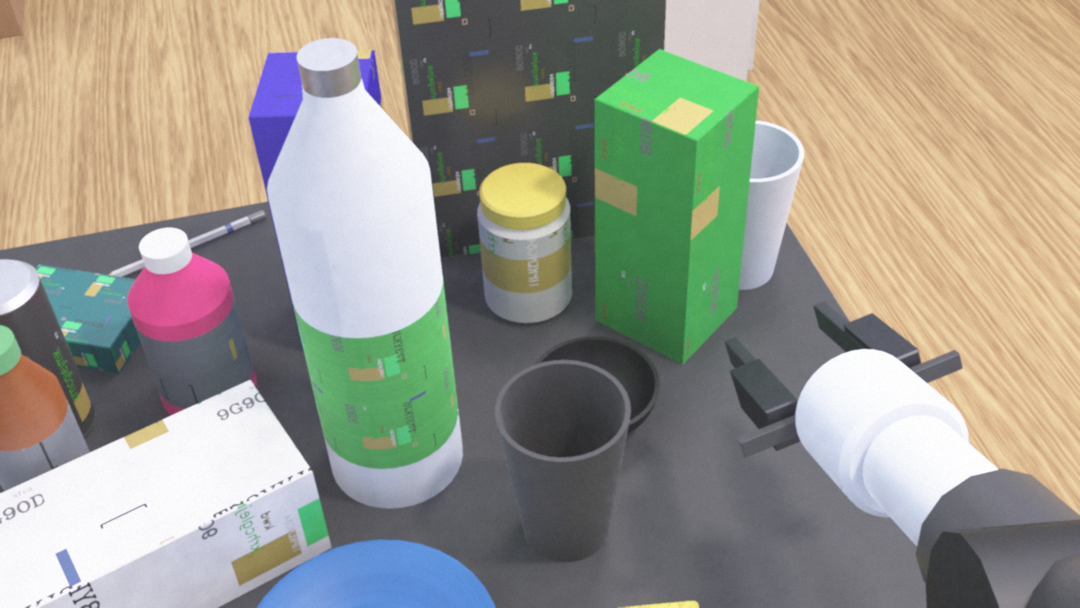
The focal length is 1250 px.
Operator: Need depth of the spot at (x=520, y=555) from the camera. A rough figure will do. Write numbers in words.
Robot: Seventy-seven centimetres.
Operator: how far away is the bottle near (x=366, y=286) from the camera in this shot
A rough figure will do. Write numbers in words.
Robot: Sixty-seven centimetres.
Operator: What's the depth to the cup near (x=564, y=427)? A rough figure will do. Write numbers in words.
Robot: Seventy-seven centimetres.
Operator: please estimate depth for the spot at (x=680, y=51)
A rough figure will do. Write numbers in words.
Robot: One hundred ninety-three centimetres.
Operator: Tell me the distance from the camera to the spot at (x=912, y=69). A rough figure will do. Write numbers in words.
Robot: Two hundred forty-seven centimetres.
